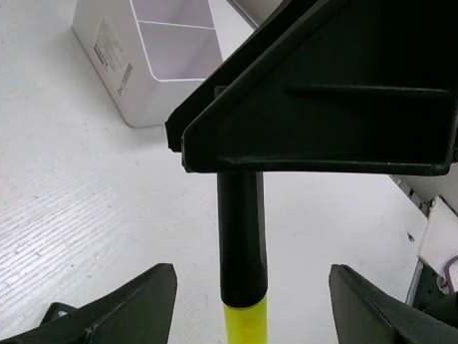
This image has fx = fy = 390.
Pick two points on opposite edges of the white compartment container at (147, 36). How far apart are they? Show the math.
Real size ≈ 13.6 cm
Opposite edges: (89, 55), (220, 55)
Apparent size = 220 − 89 = 131 px
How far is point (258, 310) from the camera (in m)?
0.140
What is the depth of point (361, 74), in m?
0.113
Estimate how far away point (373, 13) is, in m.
0.109
